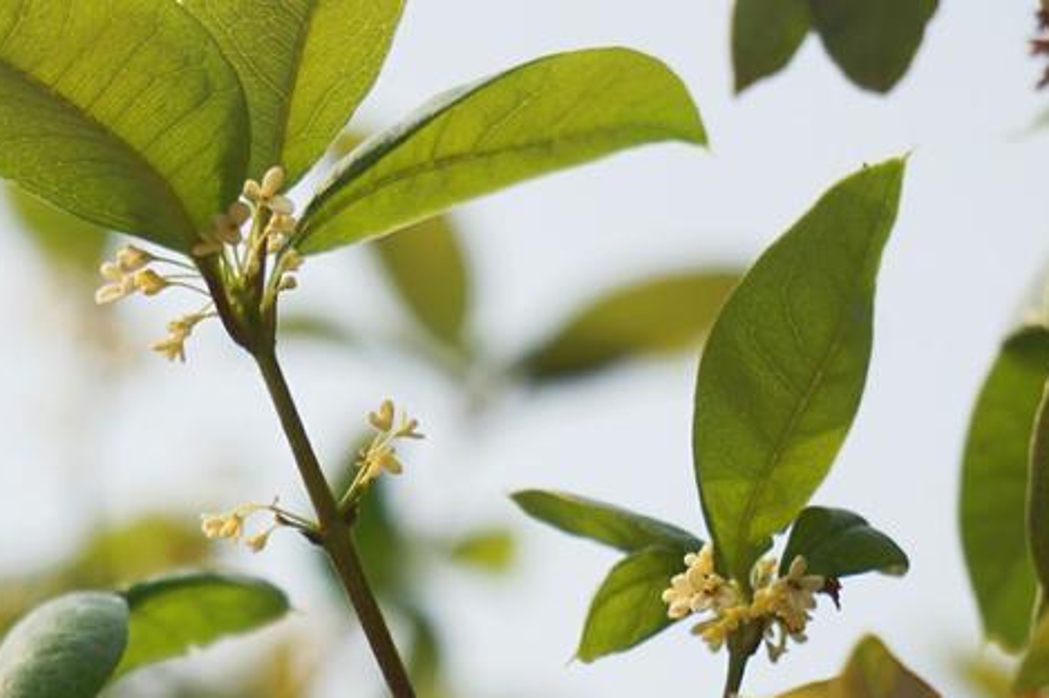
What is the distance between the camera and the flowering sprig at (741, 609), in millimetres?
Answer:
Roughly 553 mm from the viewpoint.
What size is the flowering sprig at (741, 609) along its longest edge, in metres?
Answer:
around 0.025 m
